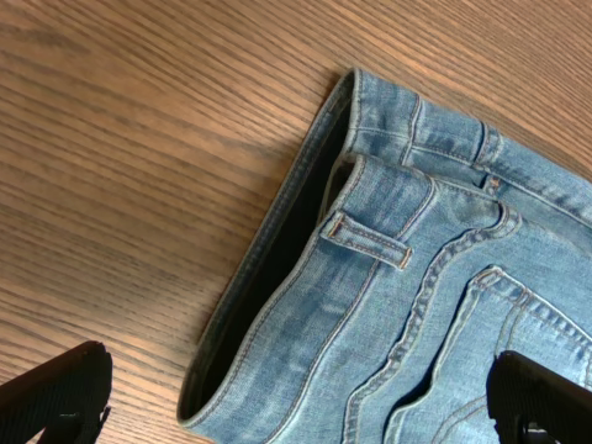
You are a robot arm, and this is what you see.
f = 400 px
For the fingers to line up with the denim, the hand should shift 15.6 centimetres right.
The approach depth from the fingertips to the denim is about 13.1 centimetres.
